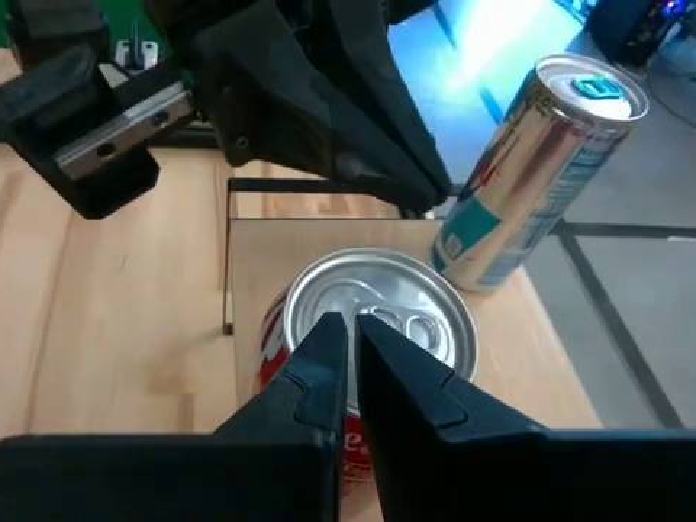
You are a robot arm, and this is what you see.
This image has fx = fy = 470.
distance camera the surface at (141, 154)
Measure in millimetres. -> ~163 millimetres
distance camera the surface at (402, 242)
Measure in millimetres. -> ~317 millimetres
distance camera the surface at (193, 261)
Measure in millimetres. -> ~453 millimetres
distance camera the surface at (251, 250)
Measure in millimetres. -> ~288 millimetres
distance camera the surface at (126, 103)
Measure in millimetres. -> ~147 millimetres
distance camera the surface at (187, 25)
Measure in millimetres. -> ~144 millimetres
